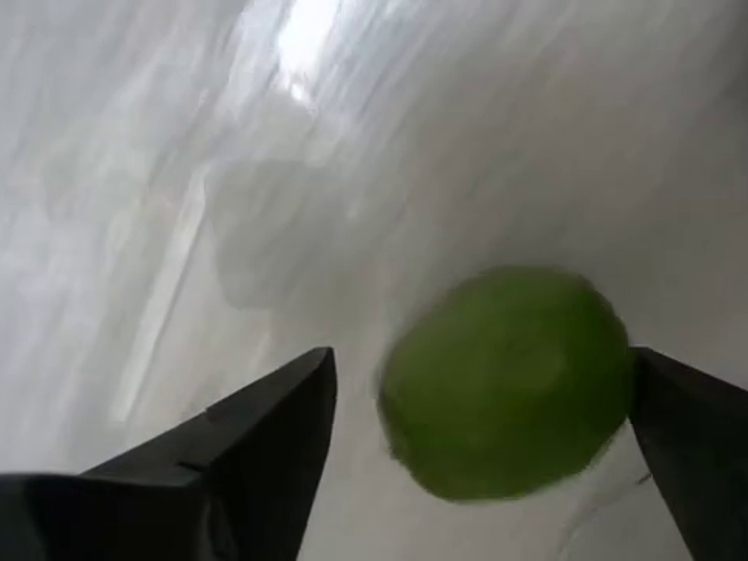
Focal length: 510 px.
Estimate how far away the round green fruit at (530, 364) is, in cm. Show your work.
Physical size ≈ 5.9 cm
Edge pixels: (414, 480), (601, 294)
Apparent size = √((601 - 414)² + (480 - 294)²) = 264 px
Depth = focal length × physical size / apparent size = 510 × 5.9 / 264 = 11.4 cm
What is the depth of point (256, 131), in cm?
11.4
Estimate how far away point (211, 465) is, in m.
0.060
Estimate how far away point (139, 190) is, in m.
0.117
